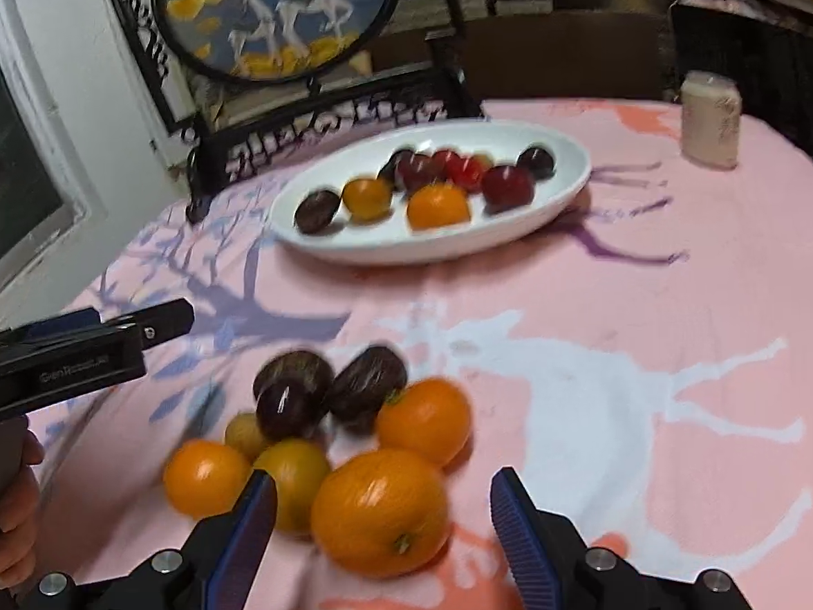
the white oval plate/the largest orange closer to camera: The largest orange.
the largest orange grasp width: 46 mm.
the can distance from lens: 254 mm.
direct distance the largest orange located at (381, 512)–the white oval plate located at (565, 194): 206 mm.
